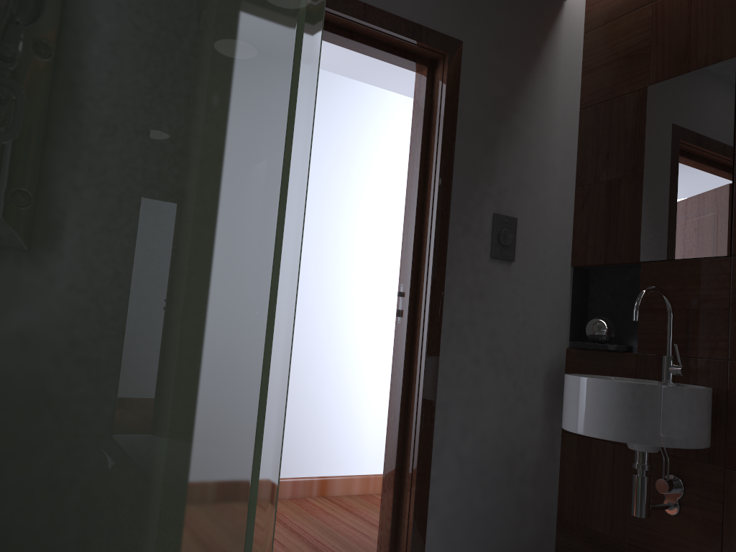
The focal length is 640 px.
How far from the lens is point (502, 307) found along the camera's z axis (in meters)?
2.31

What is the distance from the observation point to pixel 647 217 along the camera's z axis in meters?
2.22

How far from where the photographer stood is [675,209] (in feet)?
6.99

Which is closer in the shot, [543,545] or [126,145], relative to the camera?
[126,145]

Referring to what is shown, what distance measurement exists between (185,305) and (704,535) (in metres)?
1.75

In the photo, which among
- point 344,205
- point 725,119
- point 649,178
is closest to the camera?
point 725,119

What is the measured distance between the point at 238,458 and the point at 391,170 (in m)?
3.13

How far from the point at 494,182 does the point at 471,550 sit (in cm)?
130

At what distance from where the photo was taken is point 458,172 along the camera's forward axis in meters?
2.23

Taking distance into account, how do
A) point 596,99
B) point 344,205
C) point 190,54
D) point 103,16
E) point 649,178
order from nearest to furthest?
point 103,16 < point 190,54 < point 649,178 < point 596,99 < point 344,205

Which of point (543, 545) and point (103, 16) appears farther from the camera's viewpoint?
point (543, 545)

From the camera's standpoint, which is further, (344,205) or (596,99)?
(344,205)

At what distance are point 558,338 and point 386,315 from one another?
1.60 metres

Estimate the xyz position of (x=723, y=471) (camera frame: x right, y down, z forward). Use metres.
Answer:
(1.06, 0.58, 1.89)

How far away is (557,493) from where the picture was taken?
2411 millimetres

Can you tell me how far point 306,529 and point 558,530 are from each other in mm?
1205

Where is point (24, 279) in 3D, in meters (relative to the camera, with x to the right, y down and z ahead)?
(-0.47, 0.01, 0.88)

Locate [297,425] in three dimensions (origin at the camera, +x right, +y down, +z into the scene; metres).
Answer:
(-0.40, 0.84, 3.59)

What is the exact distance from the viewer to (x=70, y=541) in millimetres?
895

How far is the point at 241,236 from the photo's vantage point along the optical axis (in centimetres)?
104

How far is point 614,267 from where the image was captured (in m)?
2.45

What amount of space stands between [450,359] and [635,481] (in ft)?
2.21

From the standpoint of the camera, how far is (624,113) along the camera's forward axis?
2.36 metres
